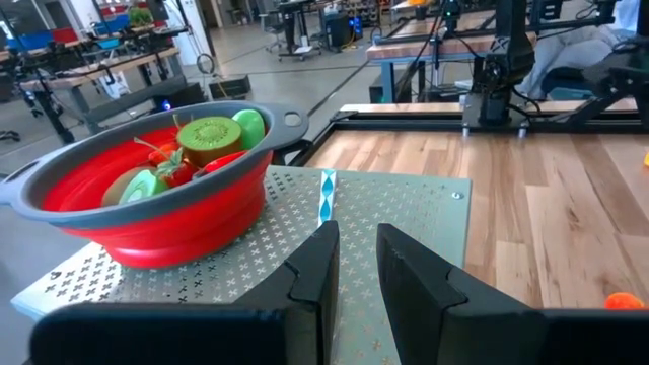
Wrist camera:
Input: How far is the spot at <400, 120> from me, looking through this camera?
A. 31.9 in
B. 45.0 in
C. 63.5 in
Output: A.
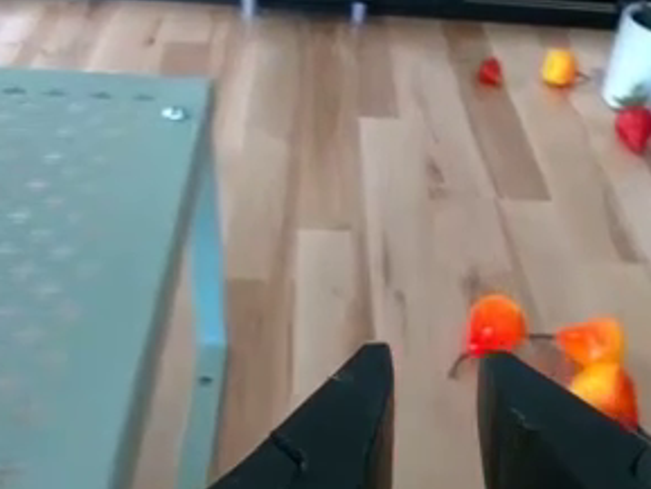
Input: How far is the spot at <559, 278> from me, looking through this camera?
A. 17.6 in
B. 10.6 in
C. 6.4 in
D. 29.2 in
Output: A.
